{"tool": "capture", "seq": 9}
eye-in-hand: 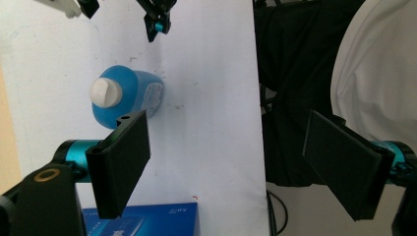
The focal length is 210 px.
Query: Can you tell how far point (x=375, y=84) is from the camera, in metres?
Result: ~0.360 metres.
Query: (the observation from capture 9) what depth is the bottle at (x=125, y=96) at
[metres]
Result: ~0.252 metres.
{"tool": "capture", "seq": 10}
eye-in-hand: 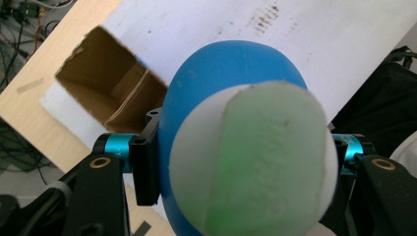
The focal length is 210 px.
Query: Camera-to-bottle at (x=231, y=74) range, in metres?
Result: ~0.081 metres.
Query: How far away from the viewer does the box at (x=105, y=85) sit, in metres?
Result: ~0.419 metres.
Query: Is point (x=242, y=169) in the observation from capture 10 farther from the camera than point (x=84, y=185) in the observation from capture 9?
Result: No.
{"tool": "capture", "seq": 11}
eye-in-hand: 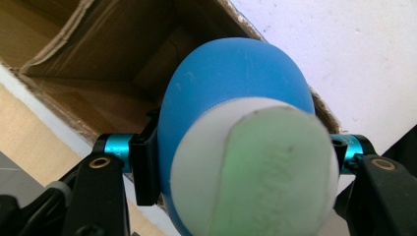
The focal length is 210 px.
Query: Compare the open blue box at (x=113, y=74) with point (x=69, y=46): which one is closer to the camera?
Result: Point (x=69, y=46).
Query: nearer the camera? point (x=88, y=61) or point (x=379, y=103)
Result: Point (x=88, y=61).
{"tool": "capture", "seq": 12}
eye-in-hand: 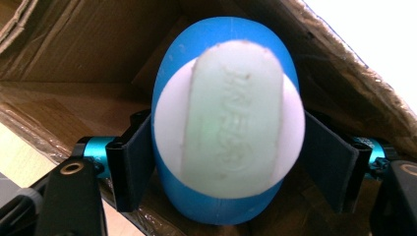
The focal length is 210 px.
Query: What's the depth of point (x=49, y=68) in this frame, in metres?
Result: ~0.100 metres.
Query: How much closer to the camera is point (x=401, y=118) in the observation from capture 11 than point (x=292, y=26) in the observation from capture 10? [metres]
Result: 0.172 metres.
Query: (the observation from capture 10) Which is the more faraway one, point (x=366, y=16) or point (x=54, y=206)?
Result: Point (x=366, y=16).
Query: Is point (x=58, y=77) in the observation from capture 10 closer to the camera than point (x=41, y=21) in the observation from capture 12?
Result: No.
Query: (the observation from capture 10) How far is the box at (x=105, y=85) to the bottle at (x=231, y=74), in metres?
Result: ~0.401 metres.
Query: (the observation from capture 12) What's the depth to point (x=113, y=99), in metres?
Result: ~0.153 metres.
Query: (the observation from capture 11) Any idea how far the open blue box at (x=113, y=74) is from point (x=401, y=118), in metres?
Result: ~0.343 metres.
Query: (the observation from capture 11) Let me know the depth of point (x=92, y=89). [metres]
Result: ~0.149 metres.
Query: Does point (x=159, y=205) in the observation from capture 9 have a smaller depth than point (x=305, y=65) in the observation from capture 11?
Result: No.
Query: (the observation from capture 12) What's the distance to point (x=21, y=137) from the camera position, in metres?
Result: ~0.075 metres.
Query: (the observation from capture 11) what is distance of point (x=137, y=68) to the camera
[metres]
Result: ~0.242 metres.
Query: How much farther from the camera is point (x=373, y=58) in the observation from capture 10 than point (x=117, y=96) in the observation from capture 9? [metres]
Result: 0.199 metres.
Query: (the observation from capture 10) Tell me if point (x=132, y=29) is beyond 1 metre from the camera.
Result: No.
